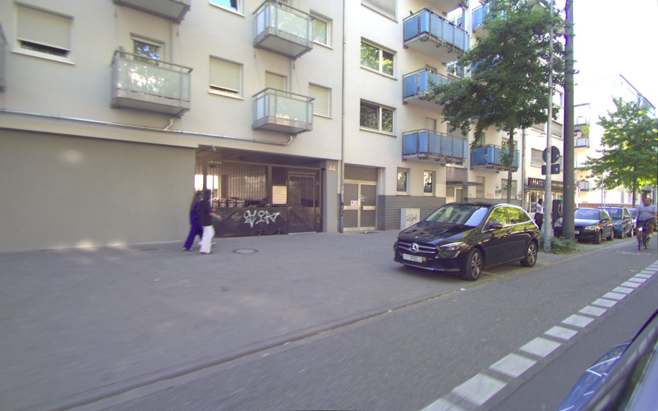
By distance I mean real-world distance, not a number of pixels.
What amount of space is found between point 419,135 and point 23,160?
1445cm

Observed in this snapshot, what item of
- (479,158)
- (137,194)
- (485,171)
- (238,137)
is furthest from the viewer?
(485,171)

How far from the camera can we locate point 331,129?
45.7ft

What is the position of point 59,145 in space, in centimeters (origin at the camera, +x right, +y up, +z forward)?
(-687, 141, 881)

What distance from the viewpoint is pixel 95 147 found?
9.28 metres

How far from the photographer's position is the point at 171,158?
10.4m

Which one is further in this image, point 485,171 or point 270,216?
point 485,171

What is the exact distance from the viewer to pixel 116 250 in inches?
340

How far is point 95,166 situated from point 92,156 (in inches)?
11.1

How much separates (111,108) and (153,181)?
2.17 meters

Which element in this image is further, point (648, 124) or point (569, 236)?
point (648, 124)

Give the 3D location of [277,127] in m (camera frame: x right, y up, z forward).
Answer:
(-1.69, 2.53, 12.15)

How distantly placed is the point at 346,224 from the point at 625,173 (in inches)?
1077

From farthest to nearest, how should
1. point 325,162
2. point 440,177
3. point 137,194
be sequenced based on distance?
point 440,177 > point 325,162 > point 137,194

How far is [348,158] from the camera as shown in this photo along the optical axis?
14795 mm

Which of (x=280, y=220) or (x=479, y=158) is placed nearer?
(x=280, y=220)

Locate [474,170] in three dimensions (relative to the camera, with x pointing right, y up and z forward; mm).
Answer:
(9241, 1867, 21026)

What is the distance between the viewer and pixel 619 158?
27.8 metres

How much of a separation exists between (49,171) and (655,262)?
1610 cm

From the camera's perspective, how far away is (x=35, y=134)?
336 inches

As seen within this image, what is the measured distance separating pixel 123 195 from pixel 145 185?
620 millimetres

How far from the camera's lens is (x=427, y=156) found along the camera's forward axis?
16.3 meters

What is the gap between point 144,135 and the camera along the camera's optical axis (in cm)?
979
